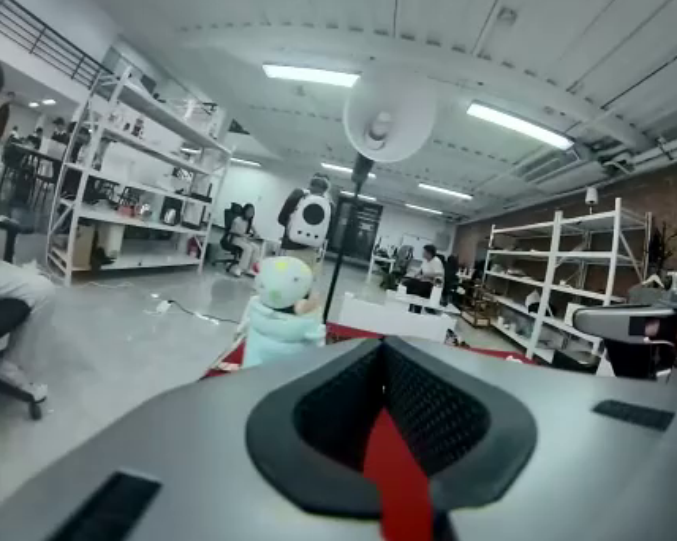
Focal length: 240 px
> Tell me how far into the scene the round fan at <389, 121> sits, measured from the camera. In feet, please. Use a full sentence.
The round fan at <389, 121> sits 1.1 feet from the camera.
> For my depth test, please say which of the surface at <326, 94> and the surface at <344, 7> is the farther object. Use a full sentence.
Between the surface at <344, 7> and the surface at <326, 94>, the one that lies farther from the camera is the surface at <326, 94>.
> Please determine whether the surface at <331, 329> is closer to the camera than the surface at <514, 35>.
Yes.
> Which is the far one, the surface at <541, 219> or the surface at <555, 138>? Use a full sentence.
Ranking the surface at <541, 219> and the surface at <555, 138> by depth, the farther comes out as the surface at <541, 219>.
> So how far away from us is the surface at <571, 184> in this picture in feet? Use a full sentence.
The surface at <571, 184> lies at roughly 7.8 feet from the camera.
